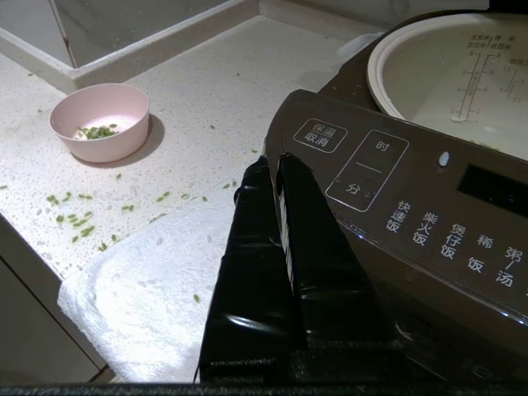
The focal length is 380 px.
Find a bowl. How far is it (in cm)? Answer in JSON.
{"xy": [105, 105], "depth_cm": 50.3}
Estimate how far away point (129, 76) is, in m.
0.59
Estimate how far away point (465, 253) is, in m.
0.13
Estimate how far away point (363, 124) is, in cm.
18.2
